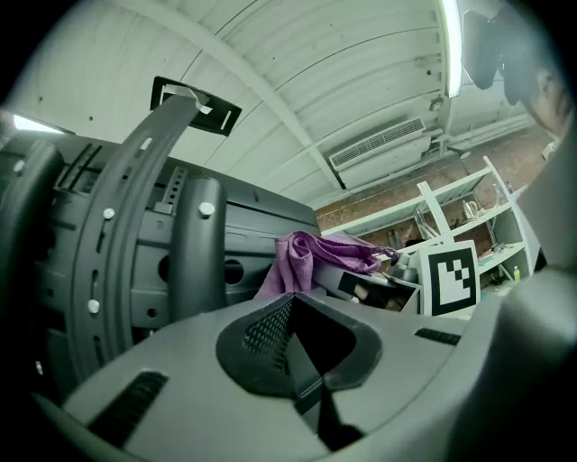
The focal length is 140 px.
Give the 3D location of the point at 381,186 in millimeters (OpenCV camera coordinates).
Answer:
(1432, -634, 1883)

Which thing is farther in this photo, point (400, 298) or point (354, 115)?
point (354, 115)

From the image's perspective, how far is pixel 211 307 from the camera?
0.102m

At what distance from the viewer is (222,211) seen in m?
0.129

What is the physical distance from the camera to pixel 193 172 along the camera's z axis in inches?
10.84

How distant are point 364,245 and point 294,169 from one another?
199.8 cm

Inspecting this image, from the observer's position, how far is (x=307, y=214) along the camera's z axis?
1.761 ft

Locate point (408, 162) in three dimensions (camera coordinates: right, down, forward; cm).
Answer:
(171.4, -92.7, 151.3)

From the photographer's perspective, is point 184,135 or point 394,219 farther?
point 394,219

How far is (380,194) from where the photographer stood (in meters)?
1.883

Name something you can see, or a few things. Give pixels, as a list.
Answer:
- cloth [311,262]

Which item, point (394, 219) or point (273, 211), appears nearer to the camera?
point (273, 211)

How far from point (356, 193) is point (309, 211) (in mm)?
1913

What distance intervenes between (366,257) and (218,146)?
5.988ft

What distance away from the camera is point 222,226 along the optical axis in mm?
125

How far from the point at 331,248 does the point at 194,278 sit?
0.410ft

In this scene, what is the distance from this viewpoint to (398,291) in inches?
3.59

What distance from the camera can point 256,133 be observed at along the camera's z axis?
132.6 centimetres
